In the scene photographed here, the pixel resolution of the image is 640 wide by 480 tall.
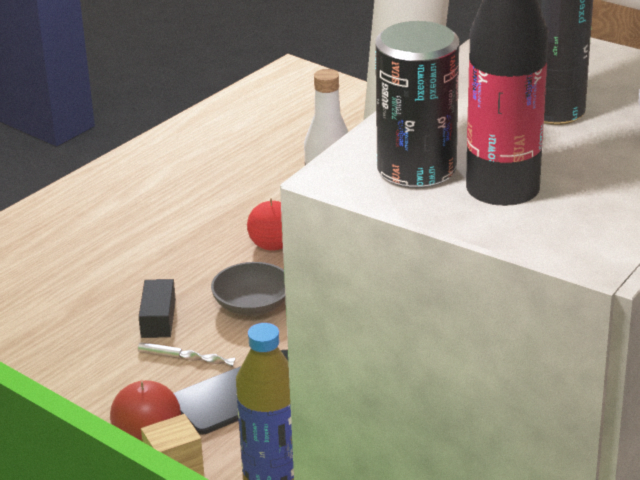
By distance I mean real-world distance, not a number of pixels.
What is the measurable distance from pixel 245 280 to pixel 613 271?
811 mm

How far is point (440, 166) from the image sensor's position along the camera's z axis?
1.30 metres

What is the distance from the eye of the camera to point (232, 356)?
1840mm

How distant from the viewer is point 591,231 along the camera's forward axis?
1247 millimetres

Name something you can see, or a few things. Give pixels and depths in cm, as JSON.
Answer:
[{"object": "can", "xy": [417, 103], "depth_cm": 126.1}]

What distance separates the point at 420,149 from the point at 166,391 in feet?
1.72

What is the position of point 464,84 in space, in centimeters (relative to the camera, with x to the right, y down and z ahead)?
(13.1, -14.1, 145.8)

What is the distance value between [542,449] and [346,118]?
1.08 metres

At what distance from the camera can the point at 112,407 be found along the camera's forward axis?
66.41 inches

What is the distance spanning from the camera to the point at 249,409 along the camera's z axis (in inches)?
62.33

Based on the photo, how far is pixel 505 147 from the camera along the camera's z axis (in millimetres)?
1253

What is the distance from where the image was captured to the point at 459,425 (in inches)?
52.28

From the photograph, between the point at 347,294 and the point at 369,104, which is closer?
the point at 347,294

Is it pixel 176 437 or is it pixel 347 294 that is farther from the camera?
pixel 176 437

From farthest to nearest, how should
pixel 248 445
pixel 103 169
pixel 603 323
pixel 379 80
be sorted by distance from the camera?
pixel 103 169, pixel 248 445, pixel 379 80, pixel 603 323

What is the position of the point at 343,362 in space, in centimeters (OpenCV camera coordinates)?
(2.0, 10.4, 137.1)

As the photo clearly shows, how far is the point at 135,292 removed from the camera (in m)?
1.95

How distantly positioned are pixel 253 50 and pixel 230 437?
8.277 feet
